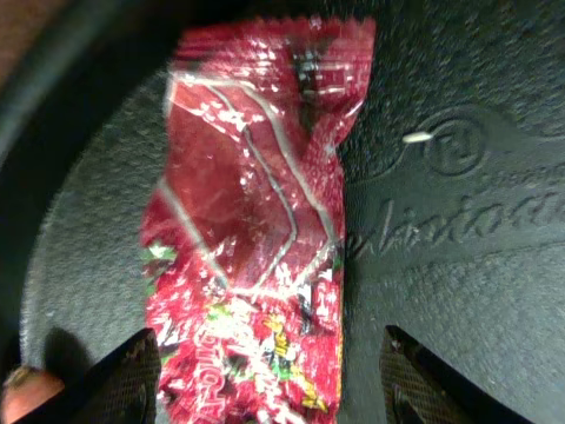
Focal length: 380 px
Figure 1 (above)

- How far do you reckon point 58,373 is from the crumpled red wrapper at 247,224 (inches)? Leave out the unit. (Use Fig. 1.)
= 4.0
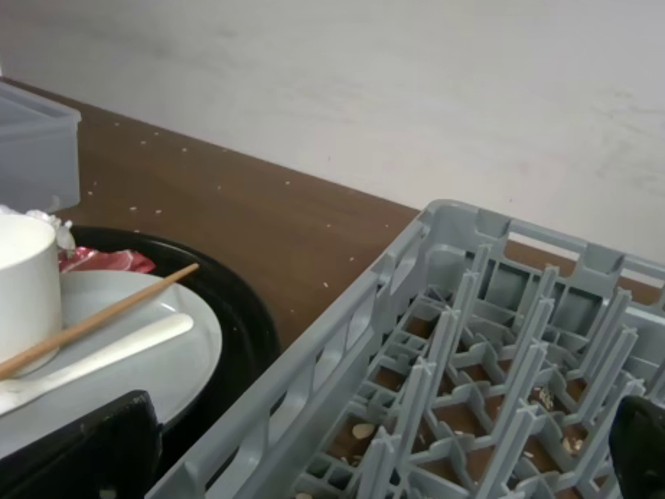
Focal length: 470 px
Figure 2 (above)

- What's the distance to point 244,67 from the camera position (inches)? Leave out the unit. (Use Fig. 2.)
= 27.8
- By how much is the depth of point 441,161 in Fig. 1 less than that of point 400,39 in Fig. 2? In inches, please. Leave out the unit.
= 19.0
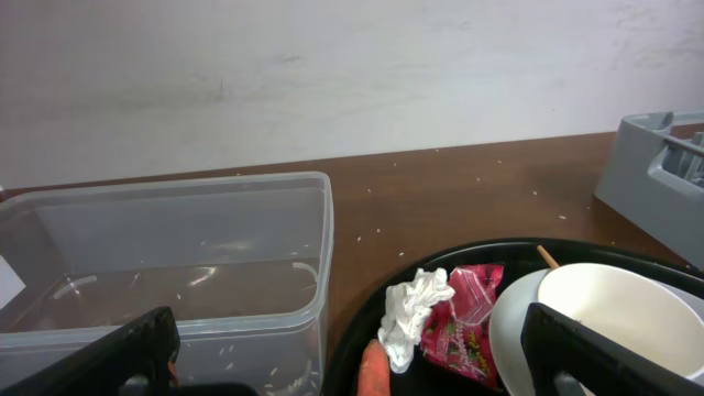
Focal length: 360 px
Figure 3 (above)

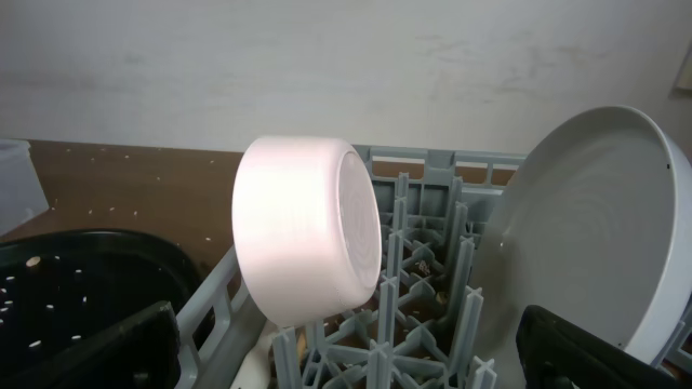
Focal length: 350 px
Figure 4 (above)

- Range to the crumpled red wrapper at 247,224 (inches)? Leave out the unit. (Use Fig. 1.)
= 4.0
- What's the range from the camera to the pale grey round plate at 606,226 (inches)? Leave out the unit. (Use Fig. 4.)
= 7.6
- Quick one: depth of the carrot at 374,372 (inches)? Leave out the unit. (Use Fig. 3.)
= 9.7
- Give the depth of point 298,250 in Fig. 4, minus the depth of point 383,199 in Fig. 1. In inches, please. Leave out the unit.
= 1.9
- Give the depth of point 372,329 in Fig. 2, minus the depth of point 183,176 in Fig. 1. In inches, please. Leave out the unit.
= 7.5
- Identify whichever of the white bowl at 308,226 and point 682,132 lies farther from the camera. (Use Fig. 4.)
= point 682,132
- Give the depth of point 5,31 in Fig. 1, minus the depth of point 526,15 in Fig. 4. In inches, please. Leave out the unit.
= -15.3
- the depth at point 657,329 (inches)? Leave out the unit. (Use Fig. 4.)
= 5.3
